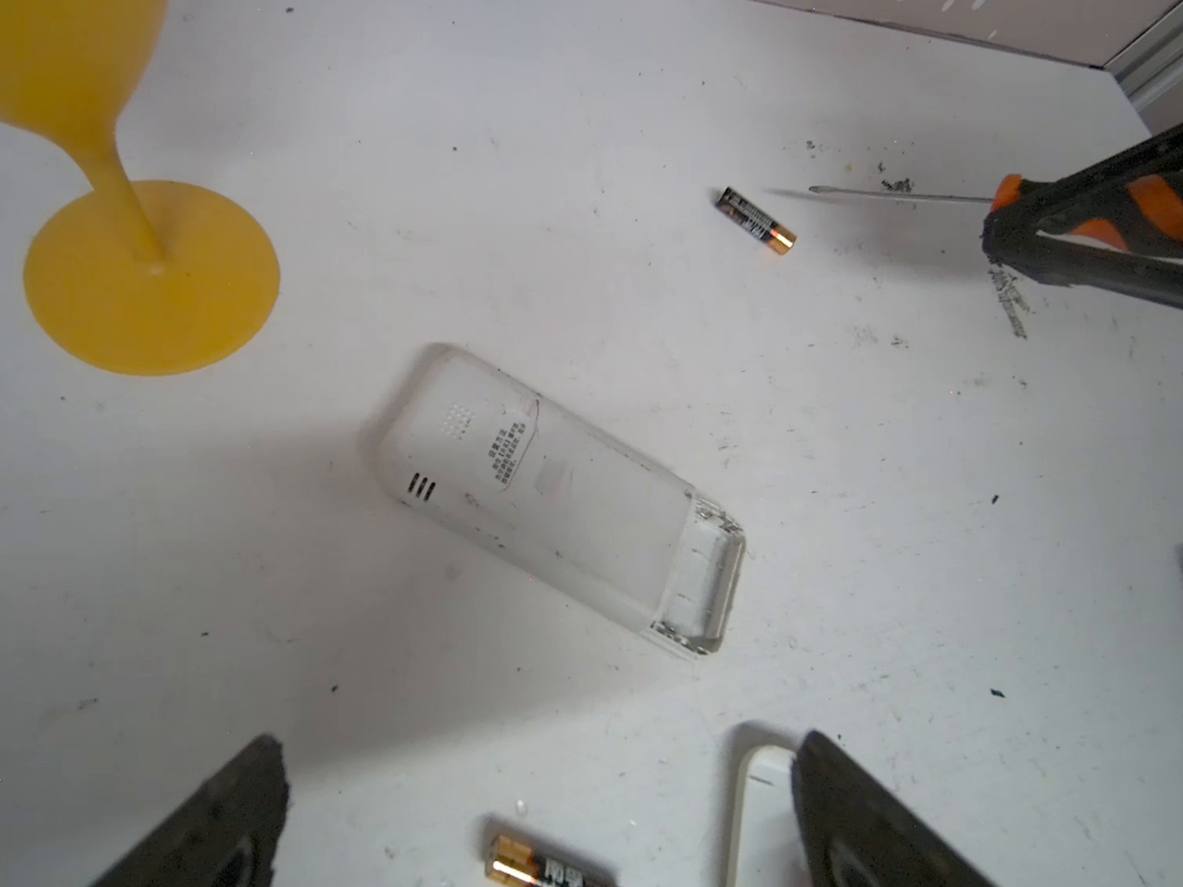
Q: Starting at the yellow goblet in the picture, which direction, right or left, leads horizontally to the remote control?
A: right
Q: Poking the remote control so it drifts toward the yellow goblet: left or right side, as the camera sees it?
A: right
